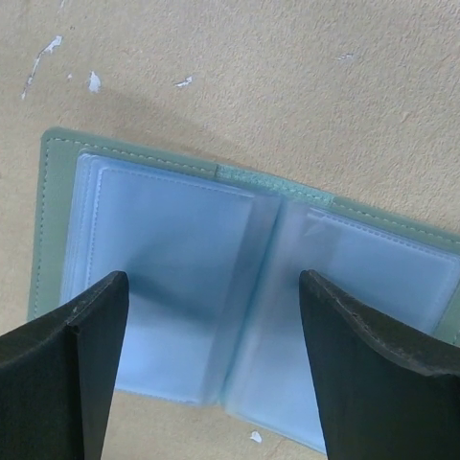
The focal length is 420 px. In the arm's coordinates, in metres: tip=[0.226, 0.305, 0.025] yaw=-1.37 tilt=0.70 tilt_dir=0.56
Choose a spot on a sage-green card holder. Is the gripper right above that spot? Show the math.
Sage-green card holder: at (211, 229)
Going straight down, the gripper lands at: (222, 269)
Error right in the image ~ -0.004 m
Error up in the image ~ 0.015 m
Image right, in the arm's axes = (cos(yaw), sin(yaw)) = (cos(-1.37), sin(-1.37)) = (0.199, -0.980)
Image up, in the arm's axes = (-sin(yaw), cos(yaw)) = (0.980, 0.199)
Move = error right * image right + error up * image up = -0.004 * (0.199, -0.980) + 0.015 * (0.980, 0.199) = (0.014, 0.007) m
Goal = tip + move = (0.226, 0.305) + (0.014, 0.007) = (0.240, 0.312) m
Length of the move = sqrt(0.014**2 + 0.007**2) = 0.016 m
Lined up (within 0.02 m)? 0.016 < 0.02, so yes
